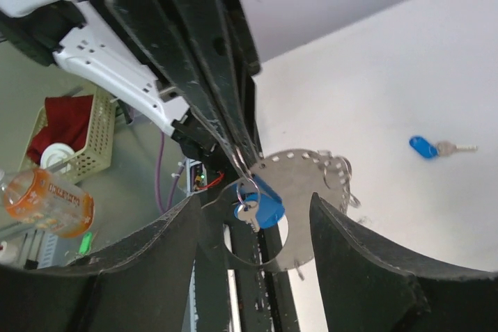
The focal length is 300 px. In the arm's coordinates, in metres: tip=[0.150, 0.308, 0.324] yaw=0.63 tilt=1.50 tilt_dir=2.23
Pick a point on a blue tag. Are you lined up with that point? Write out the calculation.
Blue tag: at (420, 144)
Going straight down, the gripper lands at: (342, 305)
Offset right in the picture ≈ 0.155 m
Offset up in the picture ≈ 0.218 m
Picture right, in the arm's axes = (cos(yaw), sin(yaw)) = (cos(0.63), sin(0.63)) = (0.808, 0.589)
Picture up, in the arm's axes = (-sin(yaw), cos(yaw)) = (-0.589, 0.808)
Move = offset right × picture right + offset up × picture up = 0.155 × (0.808, 0.589) + 0.218 × (-0.589, 0.808) = (-0.003, 0.267) m
Target = tip + move = (0.150, 0.308) + (-0.003, 0.267) = (0.147, 0.575) m
Length of the move = √((-0.003)² + 0.267²) = 0.267 m
Lined up (within 0.02 m)? 0.267 ≥ 0.02, so no
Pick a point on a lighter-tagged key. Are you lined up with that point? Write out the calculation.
Lighter-tagged key: at (446, 147)
Going straight down, the gripper lands at: (342, 305)
Offset right in the picture ≈ 0.188 m
Offset up in the picture ≈ 0.206 m
Picture right, in the arm's axes = (cos(yaw), sin(yaw)) = (cos(0.63), sin(0.63)) = (0.808, 0.589)
Picture up, in the arm's axes = (-sin(yaw), cos(yaw)) = (-0.589, 0.808)
Move = offset right × picture right + offset up × picture up = 0.188 × (0.808, 0.589) + 0.206 × (-0.589, 0.808) = (0.031, 0.277) m
Target = tip + move = (0.150, 0.308) + (0.031, 0.277) = (0.181, 0.585) m
Length of the move = √(0.031² + 0.277²) = 0.279 m
Lined up (within 0.02 m)? 0.279 ≥ 0.02, so no
